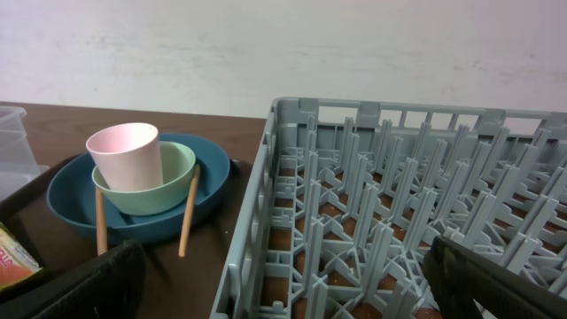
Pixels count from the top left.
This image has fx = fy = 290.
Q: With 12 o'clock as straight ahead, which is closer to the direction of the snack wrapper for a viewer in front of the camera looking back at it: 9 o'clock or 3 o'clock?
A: 3 o'clock
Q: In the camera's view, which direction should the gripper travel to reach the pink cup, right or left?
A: left
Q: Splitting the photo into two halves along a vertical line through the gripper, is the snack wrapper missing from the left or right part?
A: right
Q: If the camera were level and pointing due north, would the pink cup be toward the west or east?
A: west
